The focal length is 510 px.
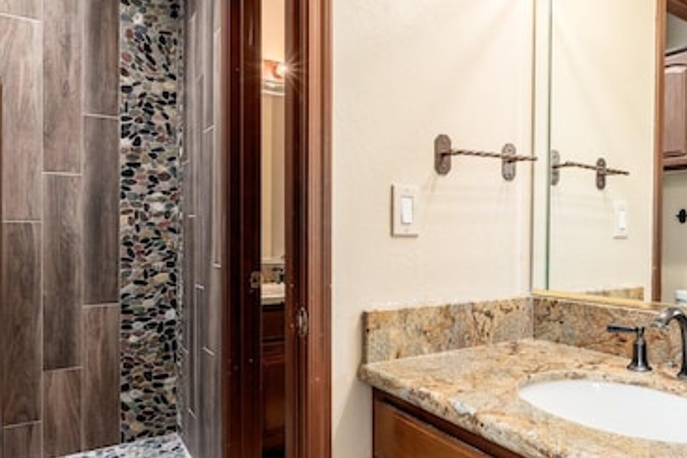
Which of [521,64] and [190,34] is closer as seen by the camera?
[521,64]

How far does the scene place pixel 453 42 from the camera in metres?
1.30

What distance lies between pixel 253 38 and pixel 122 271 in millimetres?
1409

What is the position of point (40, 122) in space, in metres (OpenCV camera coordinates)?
(-1.39, -0.50, 2.65)

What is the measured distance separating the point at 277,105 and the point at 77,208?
1162 millimetres

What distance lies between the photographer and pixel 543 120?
1445 millimetres

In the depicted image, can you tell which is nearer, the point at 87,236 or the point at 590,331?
the point at 590,331

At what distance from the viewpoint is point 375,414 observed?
1186 millimetres

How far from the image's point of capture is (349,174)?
1179mm

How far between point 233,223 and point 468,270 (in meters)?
1.09

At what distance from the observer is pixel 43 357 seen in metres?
2.66

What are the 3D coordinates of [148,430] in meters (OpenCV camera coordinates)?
(-0.99, 1.07, 2.86)

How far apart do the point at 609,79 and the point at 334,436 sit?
1167 mm

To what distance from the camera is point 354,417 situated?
3.92ft

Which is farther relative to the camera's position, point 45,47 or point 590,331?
point 45,47

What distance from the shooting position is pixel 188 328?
2.73 meters

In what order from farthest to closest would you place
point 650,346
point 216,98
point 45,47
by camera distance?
1. point 45,47
2. point 216,98
3. point 650,346

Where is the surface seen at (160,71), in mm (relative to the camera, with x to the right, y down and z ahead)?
(-936, -827, 2885)

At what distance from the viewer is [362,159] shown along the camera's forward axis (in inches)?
47.0

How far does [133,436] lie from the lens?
2825 mm

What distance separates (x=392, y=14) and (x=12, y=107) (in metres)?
2.12

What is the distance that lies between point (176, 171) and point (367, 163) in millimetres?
1975

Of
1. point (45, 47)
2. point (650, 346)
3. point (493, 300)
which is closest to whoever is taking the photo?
point (650, 346)
